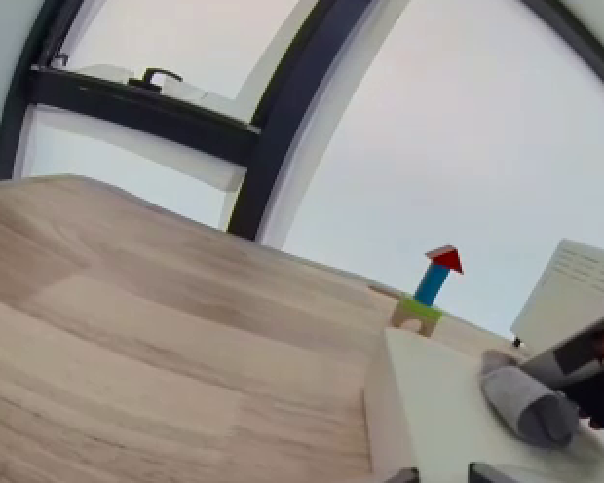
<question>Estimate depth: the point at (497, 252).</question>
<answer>around 84.0 centimetres</answer>
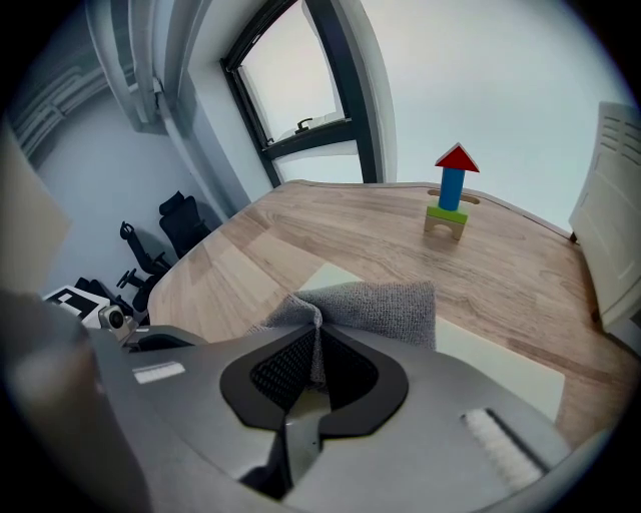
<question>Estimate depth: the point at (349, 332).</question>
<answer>around 9.6 centimetres</answer>
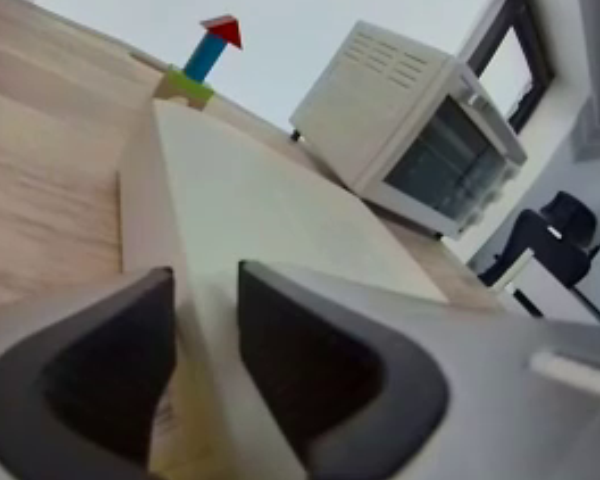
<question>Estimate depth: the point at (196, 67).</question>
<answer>around 34.8 centimetres</answer>
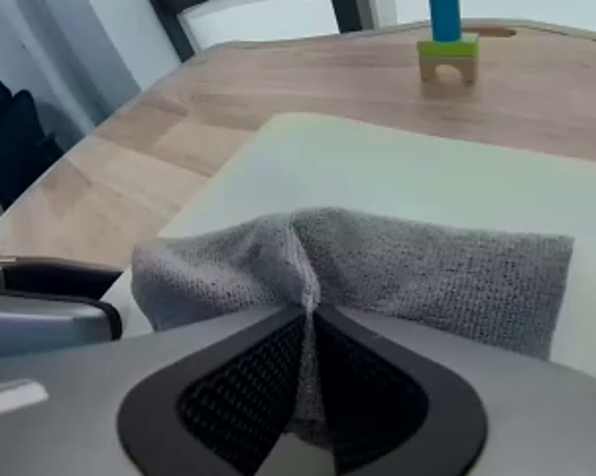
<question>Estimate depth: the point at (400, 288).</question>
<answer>around 11.5 centimetres</answer>
